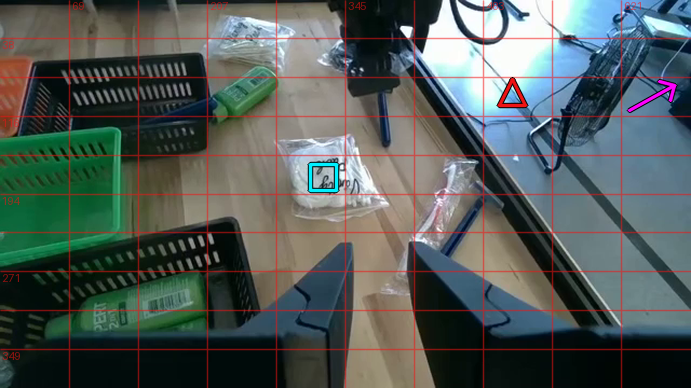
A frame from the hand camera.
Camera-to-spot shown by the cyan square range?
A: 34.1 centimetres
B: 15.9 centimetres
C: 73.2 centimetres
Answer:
A: 34.1 centimetres
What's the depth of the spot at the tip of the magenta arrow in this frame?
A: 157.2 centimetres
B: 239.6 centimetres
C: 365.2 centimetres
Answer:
B: 239.6 centimetres
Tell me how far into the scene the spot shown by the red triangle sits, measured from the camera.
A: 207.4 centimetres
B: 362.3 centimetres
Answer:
A: 207.4 centimetres
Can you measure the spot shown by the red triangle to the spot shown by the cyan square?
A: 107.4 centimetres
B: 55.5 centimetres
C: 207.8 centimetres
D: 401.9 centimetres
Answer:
C: 207.8 centimetres
